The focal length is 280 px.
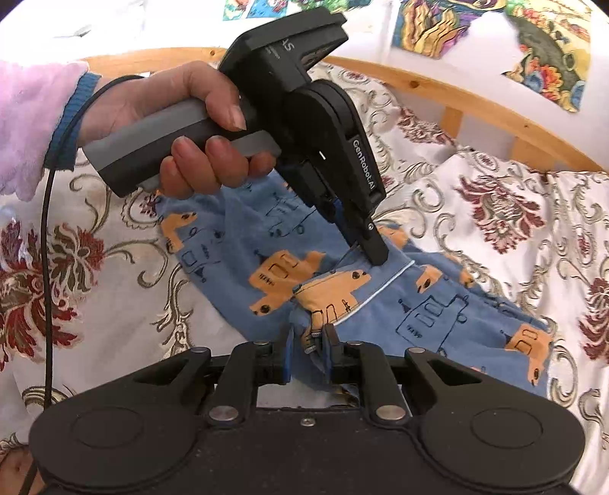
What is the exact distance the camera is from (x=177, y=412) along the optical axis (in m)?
0.050

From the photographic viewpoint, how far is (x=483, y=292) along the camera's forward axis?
22.6 cm

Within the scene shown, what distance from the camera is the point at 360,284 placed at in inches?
8.06

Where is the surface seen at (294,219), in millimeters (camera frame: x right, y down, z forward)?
(-15, -42, 280)

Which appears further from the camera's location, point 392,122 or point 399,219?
point 392,122

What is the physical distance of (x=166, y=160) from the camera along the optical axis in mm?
144

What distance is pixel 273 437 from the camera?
0.049 metres

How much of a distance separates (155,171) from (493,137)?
678 millimetres

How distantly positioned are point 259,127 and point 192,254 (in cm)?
12.0

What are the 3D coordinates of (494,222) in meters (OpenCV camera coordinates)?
(0.264, -0.056, 0.338)

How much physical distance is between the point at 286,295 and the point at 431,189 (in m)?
0.270

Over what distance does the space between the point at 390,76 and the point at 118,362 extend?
27.66 inches

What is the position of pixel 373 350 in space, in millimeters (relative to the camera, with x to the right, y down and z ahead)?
(21, 30, 89)

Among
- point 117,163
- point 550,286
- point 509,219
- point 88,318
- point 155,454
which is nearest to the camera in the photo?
point 155,454

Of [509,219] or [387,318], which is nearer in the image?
[387,318]

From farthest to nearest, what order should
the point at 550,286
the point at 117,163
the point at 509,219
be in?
1. the point at 509,219
2. the point at 550,286
3. the point at 117,163

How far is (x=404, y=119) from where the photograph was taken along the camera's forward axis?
503 mm

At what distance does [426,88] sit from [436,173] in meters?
0.303

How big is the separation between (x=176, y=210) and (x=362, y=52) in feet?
2.127

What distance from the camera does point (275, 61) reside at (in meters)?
0.120

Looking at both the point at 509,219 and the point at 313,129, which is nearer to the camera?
the point at 313,129

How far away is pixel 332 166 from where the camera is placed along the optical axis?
158 mm

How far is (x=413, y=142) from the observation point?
47.3 cm
